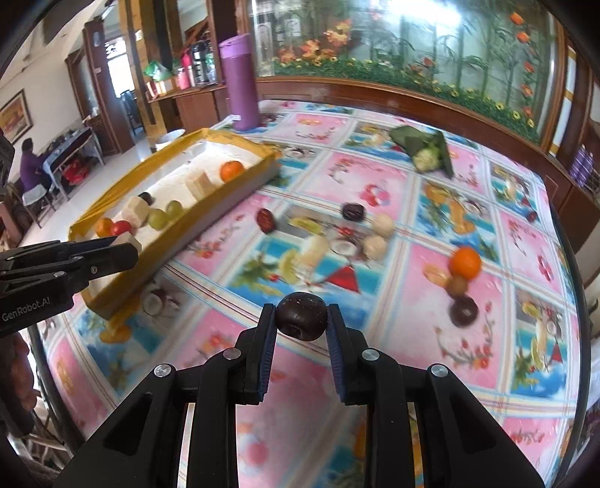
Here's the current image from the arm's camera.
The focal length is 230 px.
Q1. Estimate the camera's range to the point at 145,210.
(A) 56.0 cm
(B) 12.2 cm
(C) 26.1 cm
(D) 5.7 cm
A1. C

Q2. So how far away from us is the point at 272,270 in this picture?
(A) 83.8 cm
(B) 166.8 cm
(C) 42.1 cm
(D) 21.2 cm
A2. D

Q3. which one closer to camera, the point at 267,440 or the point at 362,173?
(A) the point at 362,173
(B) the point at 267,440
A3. B

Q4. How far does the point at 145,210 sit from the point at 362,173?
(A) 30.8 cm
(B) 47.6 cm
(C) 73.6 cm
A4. A

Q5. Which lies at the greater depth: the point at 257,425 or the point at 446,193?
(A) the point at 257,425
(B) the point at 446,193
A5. B

